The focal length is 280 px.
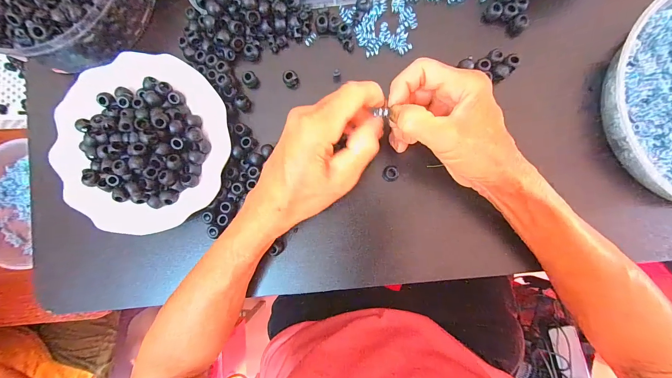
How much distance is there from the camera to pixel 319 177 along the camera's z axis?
0.20 m

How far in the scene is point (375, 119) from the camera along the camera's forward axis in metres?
0.22

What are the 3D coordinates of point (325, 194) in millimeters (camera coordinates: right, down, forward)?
(-8, 4, 212)

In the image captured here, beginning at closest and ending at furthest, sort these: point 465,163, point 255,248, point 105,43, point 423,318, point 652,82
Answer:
point 465,163
point 255,248
point 652,82
point 105,43
point 423,318

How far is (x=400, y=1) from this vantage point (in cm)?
29.5

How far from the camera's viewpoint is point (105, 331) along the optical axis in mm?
774

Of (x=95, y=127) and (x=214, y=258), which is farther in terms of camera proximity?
(x=95, y=127)

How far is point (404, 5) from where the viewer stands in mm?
295

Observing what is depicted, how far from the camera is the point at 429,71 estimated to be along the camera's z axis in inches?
8.57

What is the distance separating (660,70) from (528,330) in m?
0.60

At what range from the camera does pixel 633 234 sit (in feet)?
1.18

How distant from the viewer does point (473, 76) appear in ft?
0.69

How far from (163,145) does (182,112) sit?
0.131ft

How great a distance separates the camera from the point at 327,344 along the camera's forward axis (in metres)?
0.34

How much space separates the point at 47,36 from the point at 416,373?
19.27 inches

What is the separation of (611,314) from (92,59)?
558 mm

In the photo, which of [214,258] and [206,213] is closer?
[214,258]

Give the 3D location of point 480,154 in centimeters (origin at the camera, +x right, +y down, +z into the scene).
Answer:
(10.4, -2.5, 20.3)

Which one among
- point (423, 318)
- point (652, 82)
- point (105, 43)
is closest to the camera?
point (652, 82)

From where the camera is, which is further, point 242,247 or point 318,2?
point 318,2

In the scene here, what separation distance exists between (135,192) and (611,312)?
1.454ft

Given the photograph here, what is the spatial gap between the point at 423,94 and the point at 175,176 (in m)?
0.25

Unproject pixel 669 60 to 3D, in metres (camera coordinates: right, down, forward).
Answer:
(0.304, -0.116, 0.257)
